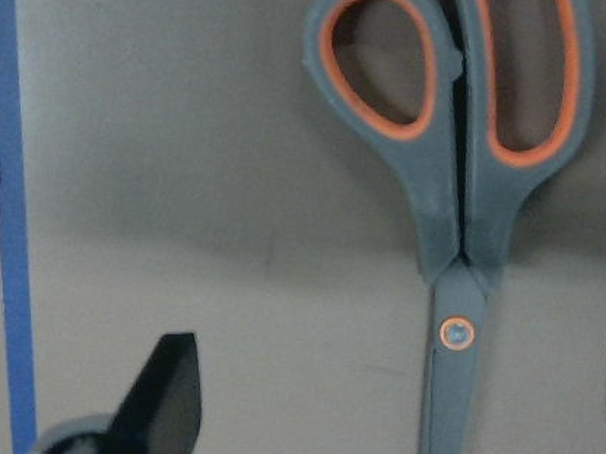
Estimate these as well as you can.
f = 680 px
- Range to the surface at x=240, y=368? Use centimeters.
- 23.1 cm
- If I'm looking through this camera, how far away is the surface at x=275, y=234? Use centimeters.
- 21.4 cm
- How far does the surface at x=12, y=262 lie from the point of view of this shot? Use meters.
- 0.234 m
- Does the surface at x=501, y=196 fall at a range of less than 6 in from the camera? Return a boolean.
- False
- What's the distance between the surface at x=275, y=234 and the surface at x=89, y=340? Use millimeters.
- 76 mm
